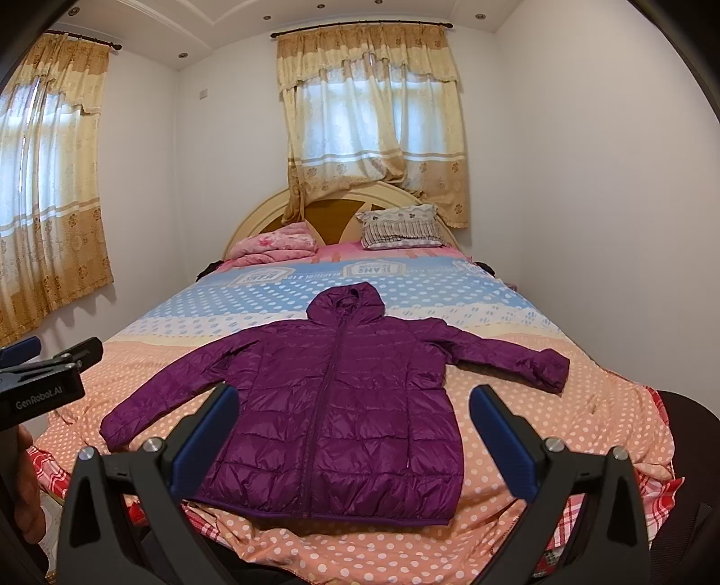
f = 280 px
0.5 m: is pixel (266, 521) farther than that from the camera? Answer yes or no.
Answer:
no
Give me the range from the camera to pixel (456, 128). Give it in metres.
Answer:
1.7 m
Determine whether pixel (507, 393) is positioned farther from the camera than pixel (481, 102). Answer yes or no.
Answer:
no
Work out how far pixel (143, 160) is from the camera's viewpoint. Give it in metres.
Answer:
1.6 m
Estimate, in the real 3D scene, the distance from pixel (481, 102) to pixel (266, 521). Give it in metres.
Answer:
2.7 m
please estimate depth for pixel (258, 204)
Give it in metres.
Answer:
2.0 m
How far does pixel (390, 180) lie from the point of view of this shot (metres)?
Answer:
1.9 m
